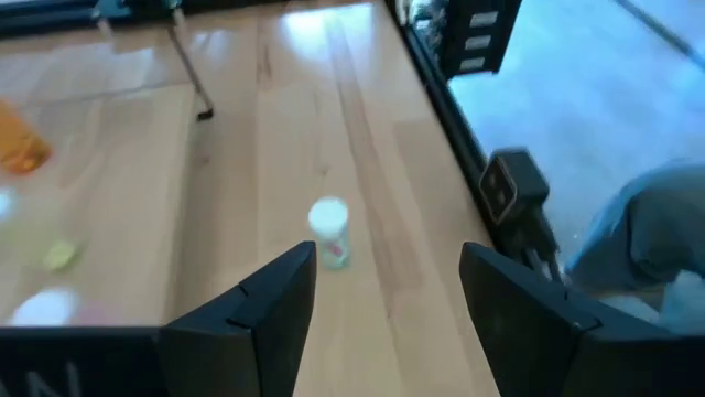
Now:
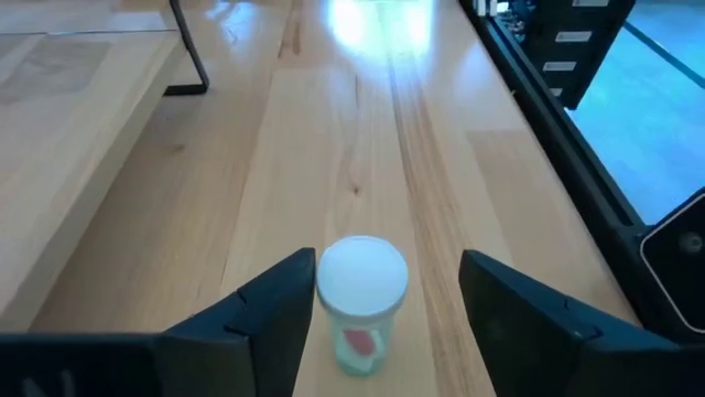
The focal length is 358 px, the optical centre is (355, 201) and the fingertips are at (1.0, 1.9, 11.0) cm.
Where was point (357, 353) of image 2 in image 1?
[334, 256]
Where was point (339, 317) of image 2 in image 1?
[321, 236]
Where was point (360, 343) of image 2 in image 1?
[335, 250]
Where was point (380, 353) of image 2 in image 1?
[346, 255]
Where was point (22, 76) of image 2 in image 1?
[104, 134]
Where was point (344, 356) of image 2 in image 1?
[327, 259]
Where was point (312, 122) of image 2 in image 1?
[289, 131]
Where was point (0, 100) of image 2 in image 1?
[97, 157]
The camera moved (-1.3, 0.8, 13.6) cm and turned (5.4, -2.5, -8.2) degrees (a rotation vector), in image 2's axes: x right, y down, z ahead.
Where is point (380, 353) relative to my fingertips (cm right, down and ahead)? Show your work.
In image 1: (346, 255)
Lens distortion: small
With the camera's turn undone = (346, 255) rotated by (-5.4, 2.5, 8.2) degrees = (351, 289)
Shift in y = 289 - 353 = -64 px
Pixels from centre = 289 - 201 = 88 px
Depth = (focal length × move down - pixels from centre × move ahead) / shift = (358 × 0.8 - 88 × 13.6) / (-64) = (286.4 - 1196.8) / (-64) = -910.4 / (-64) = 14.2 cm
Right of the camera = (x - centre x) × depth / focal length = (380 - 355) × 14.2 / 358 = 1.0 cm
Down from the camera = (y - centre y) × depth / focal length = (353 - 201) × 14.2 / 358 = 6.0 cm
Offset = (right, down, depth) - fingertips = (1.0, 6.0, 14.2) - (1.0, 1.9, 11.0) = (0.0, 4.1, 3.2) cm
Between the fingers? no
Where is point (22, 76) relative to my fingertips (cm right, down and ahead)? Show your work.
In image 1: (104, 134)
Lens distortion: small
With the camera's turn undone = (104, 134) rotated by (-5.4, 2.5, 8.2) degrees = (140, 137)
Shift in x = 140 - 22 = 118 px
Pixels from centre = 140 - 355 = -215 px
Depth = (focal length × move right - pixels from centre × move ahead) / shift = (358 × (-1.3) - (-215) × 13.6) / 118 = (-465.4 - (-2924)) / 118 = 2458.6 / 118 = 20.8 cm
Right of the camera ≈ -19.6 cm
Down from the camera ≈ -7.3 cm
Offset = (right, down, depth) - fingertips = (-19.6, -7.3, 20.8) - (1.0, 1.9, 11.0) = (-20.6, -9.2, 9.8) cm
Between the fingers? no
